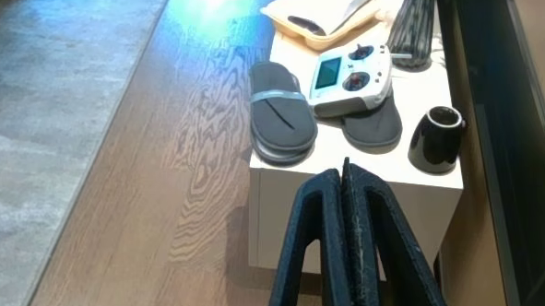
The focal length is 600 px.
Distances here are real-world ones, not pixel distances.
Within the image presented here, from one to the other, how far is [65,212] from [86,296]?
26.3cm

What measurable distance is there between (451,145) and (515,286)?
26.9cm

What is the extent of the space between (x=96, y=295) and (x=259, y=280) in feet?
1.200

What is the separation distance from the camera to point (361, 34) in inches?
54.23

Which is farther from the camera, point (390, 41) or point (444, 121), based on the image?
point (390, 41)

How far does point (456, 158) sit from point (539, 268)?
285 mm

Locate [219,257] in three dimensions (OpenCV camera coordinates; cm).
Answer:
(-12.6, 24.7, 139.8)

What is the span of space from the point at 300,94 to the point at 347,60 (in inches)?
4.79

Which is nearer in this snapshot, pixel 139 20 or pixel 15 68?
pixel 15 68

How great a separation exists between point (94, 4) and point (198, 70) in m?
0.543

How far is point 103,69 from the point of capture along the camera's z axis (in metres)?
1.912

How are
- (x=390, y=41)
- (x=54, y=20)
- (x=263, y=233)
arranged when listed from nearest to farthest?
1. (x=263, y=233)
2. (x=390, y=41)
3. (x=54, y=20)

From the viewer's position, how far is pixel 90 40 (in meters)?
2.019

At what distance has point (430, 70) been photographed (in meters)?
1.289

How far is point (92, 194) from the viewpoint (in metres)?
1.525

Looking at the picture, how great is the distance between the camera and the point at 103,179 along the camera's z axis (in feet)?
5.132

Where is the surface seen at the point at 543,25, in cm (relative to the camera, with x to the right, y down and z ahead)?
(43.4, -20.5, 95.4)

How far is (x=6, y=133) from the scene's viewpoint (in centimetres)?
167.9

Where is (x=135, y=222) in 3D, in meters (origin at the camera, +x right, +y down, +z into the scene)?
(-0.340, 0.171, 1.464)

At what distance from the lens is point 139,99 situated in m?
1.812

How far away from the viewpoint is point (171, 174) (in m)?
1.587

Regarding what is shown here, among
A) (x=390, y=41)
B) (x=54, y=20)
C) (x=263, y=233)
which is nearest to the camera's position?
(x=263, y=233)
